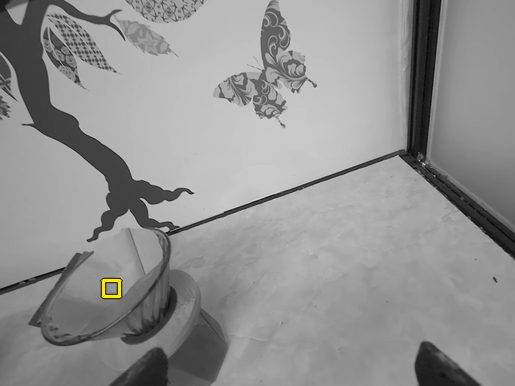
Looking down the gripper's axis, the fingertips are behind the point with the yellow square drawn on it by 127 millimetres.
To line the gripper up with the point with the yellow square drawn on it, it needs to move 169 millimetres left.
